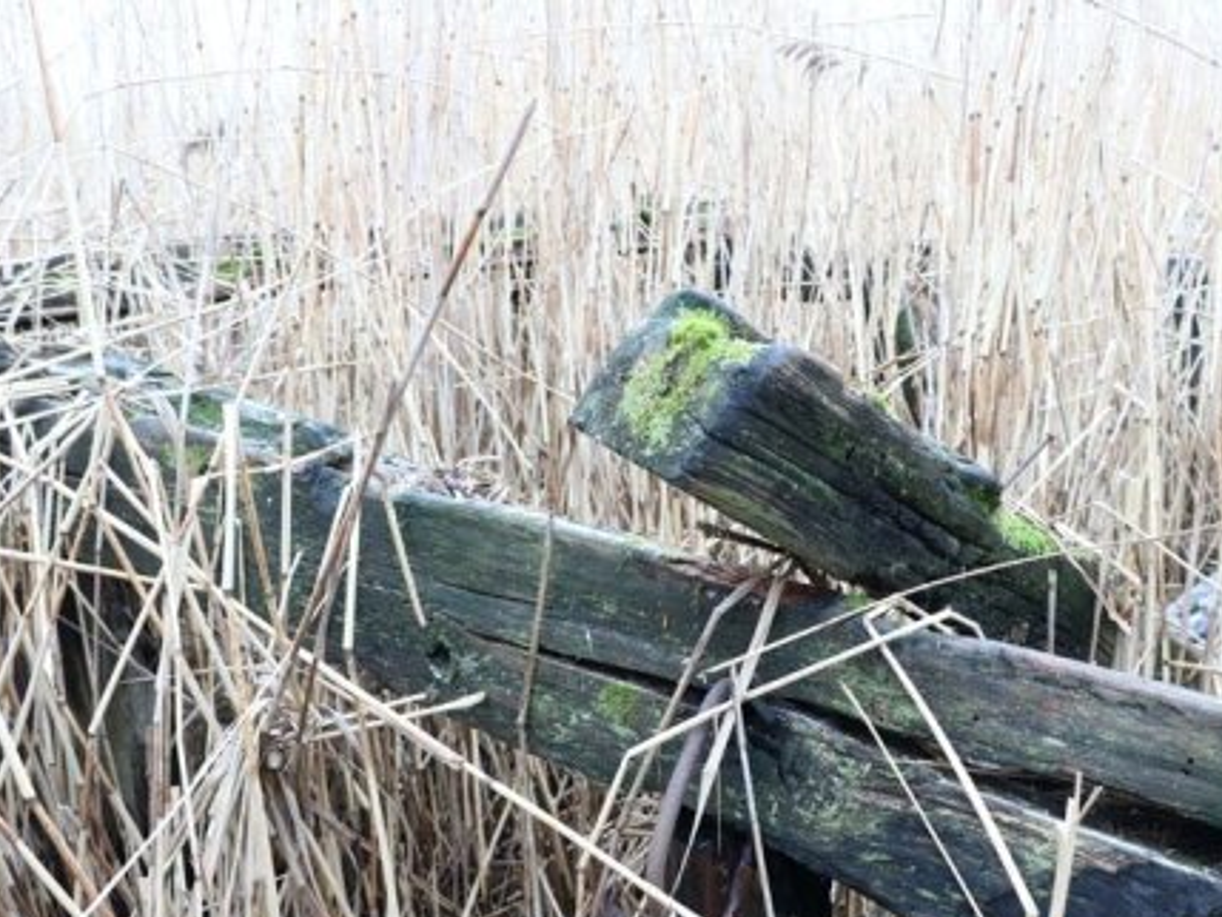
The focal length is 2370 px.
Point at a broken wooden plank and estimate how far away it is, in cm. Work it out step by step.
Position in the image: (833, 479)
Edge pixels: (616, 354), (1112, 633)
Apparent size = √((1112 - 616)² + (633 - 354)²) = 569 px
Actual size ≈ 58.3 cm
Depth = focal length · actual size / apparent size = 2370 · 58.3 / 569 = 242.8 cm
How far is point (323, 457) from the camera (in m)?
2.974
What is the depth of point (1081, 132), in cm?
349.2
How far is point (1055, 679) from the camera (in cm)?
228.7
